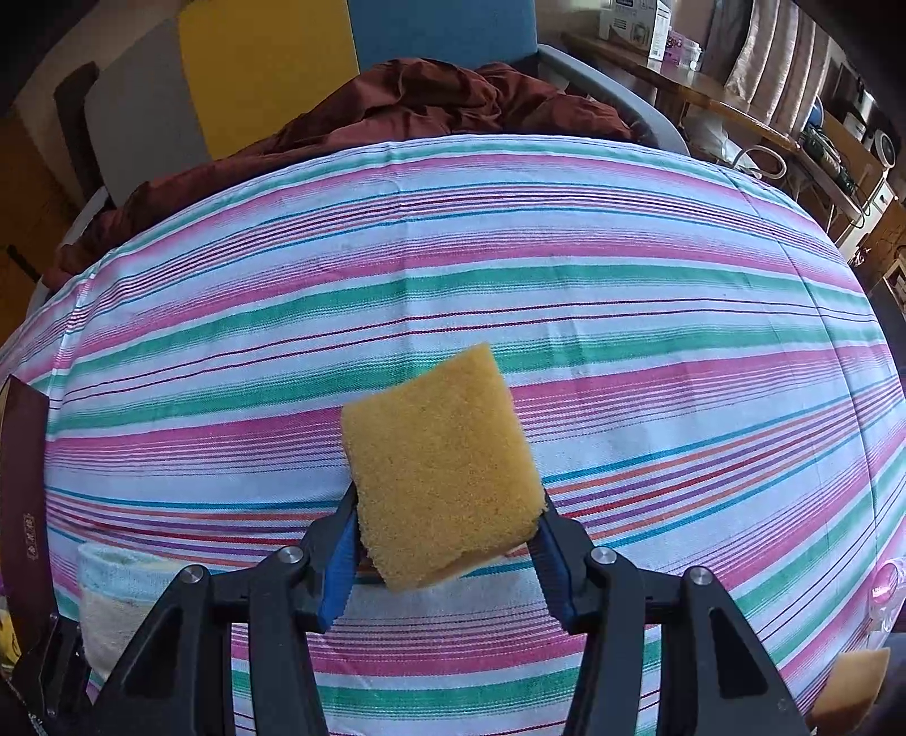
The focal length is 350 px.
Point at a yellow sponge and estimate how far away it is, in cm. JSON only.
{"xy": [439, 453], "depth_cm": 9.6}
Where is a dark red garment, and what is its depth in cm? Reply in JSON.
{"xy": [404, 98], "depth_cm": 30.3}
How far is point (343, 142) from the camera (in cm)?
24.3
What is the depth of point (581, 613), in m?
0.062
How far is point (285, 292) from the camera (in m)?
0.168
